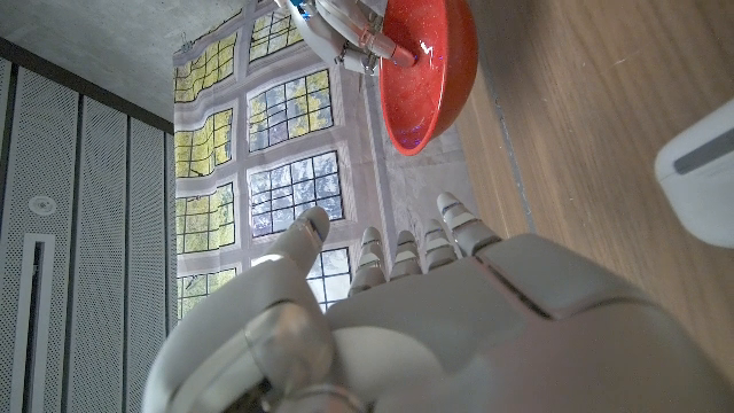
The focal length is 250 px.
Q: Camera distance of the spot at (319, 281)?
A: approx. 0.611m
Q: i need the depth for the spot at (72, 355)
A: approx. 1.002m
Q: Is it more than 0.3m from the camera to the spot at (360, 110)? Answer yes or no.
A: yes
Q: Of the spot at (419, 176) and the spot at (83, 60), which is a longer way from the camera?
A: the spot at (83, 60)
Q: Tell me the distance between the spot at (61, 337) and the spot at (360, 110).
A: approx. 1.381m
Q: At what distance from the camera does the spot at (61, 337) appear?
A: approx. 0.985m
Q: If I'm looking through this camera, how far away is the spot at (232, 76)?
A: approx. 0.824m
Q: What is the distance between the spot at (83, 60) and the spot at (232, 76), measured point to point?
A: approx. 0.905m
